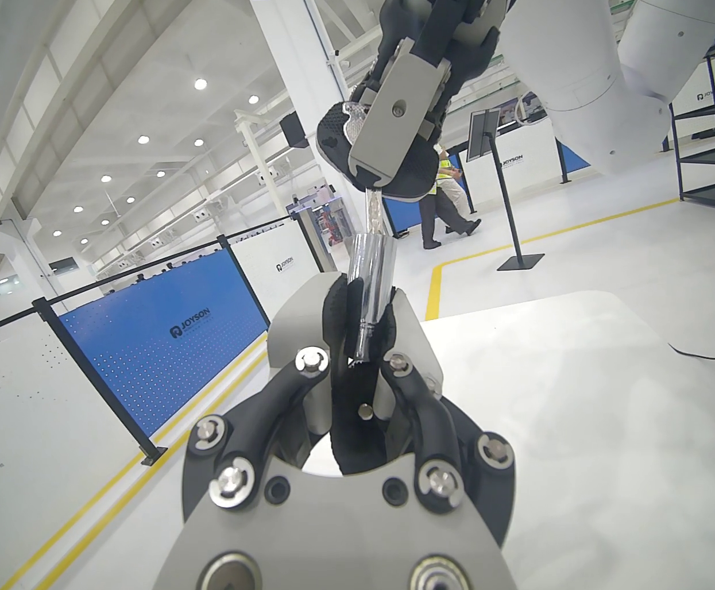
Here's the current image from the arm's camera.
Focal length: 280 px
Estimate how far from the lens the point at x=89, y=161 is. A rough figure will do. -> Its depth is about 4.16 m.
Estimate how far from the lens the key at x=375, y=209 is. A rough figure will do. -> Its depth is about 0.12 m.
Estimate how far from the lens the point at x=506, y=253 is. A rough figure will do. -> Its depth is about 2.67 m.
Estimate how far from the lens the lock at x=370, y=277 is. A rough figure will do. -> Its depth is about 0.11 m.
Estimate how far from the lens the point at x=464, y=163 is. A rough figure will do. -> Its depth is about 4.67 m.
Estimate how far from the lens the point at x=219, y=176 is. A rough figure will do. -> Its depth is about 5.40 m.
